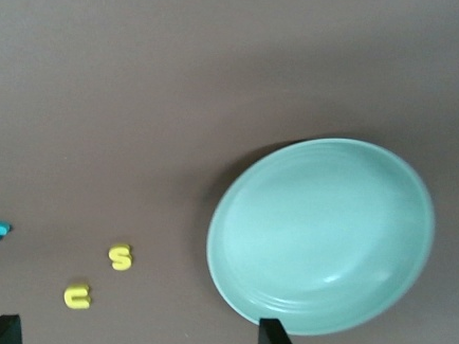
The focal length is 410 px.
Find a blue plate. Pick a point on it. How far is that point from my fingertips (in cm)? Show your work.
Where the fingertips would meet: pixel (143, 327), depth ≈ 16.4 cm
Blue plate: pixel (322, 232), depth ≈ 38.3 cm
Ahead = object depth - fingertip depth = 38.3 - 16.4 = 21.9 cm
Right of the fingertips ≈ 15.3 cm
Down from the fingertips ≈ -0.9 cm
Total distance = √(ahead² + right² + down²) = √(21.9² + 15.3² + (-0.9)²) = 26.7 cm
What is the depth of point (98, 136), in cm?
35.4
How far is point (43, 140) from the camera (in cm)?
35.6
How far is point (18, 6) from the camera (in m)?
0.32
